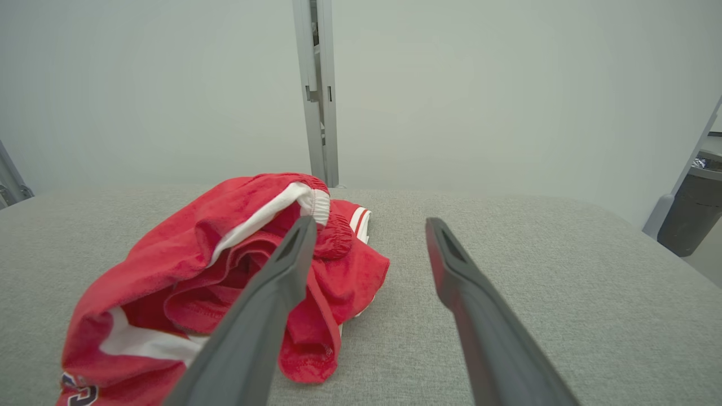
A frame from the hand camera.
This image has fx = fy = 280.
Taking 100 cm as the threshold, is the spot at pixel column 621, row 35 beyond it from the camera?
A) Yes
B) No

B) No

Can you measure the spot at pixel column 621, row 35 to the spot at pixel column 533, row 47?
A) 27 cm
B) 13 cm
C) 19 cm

C) 19 cm

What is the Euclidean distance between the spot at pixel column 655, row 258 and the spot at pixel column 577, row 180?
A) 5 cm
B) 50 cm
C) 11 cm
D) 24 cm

B) 50 cm

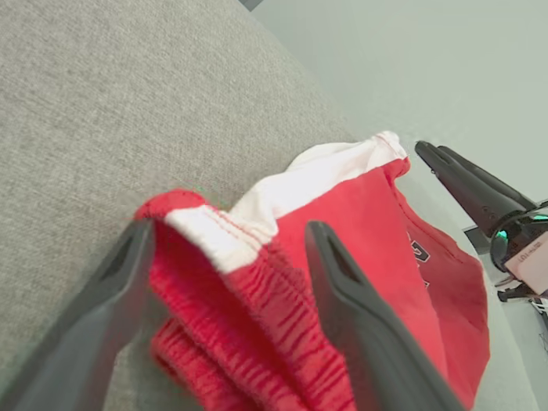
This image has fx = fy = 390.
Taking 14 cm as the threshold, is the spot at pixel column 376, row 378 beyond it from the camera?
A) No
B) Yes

A) No

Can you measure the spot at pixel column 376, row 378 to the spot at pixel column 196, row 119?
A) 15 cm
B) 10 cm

A) 15 cm

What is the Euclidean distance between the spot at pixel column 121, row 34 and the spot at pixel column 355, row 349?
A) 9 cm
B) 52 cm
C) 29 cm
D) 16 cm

D) 16 cm

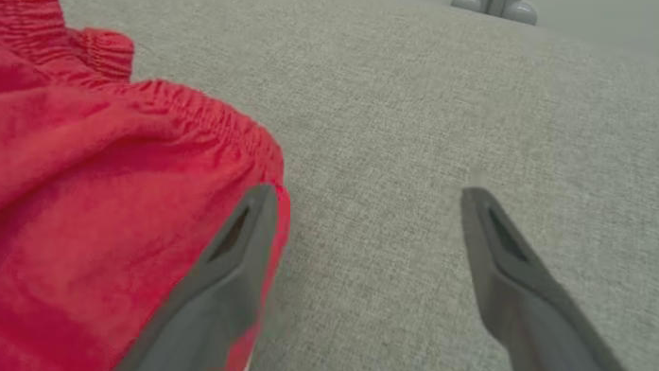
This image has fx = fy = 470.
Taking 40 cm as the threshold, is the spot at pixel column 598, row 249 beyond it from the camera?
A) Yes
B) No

B) No

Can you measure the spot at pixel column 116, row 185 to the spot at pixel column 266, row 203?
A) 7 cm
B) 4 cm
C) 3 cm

B) 4 cm

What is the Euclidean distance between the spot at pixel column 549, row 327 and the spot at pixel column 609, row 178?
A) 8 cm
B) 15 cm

B) 15 cm

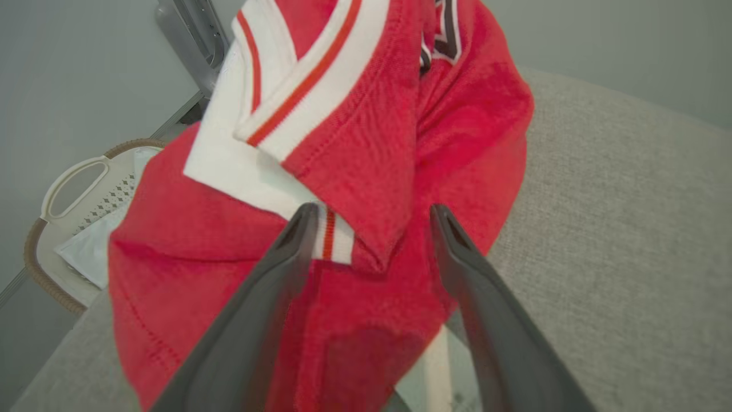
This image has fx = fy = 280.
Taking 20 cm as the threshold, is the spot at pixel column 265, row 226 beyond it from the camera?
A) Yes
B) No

B) No

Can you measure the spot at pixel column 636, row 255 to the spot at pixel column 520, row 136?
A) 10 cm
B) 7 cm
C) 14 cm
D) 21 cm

B) 7 cm

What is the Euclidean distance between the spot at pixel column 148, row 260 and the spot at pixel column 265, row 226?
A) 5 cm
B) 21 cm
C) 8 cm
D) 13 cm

A) 5 cm

